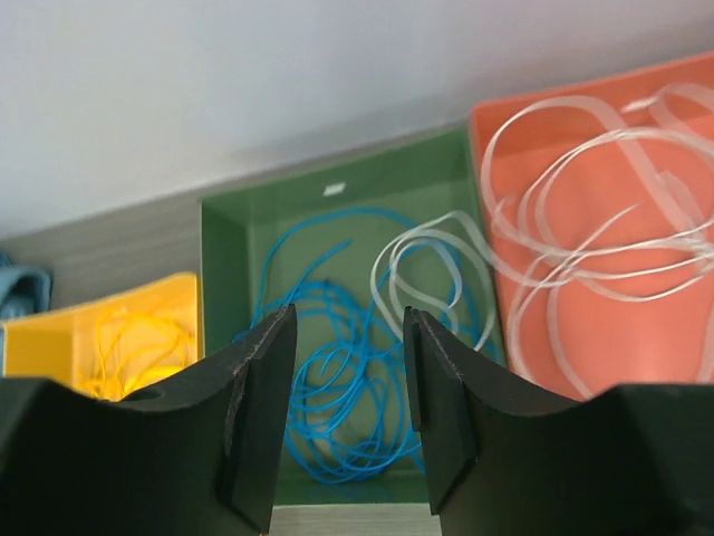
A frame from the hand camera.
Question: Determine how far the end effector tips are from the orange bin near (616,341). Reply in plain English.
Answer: The orange bin near (616,341) is located 18.8 cm from the end effector's fingertips.

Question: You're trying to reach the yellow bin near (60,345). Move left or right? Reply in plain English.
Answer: The yellow bin near (60,345) is positioned to the gripper's left.

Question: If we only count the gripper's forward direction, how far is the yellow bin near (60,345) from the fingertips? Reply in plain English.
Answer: The yellow bin near (60,345) lies ahead of the gripper tips, along the gripper axis, by 10.3 cm.

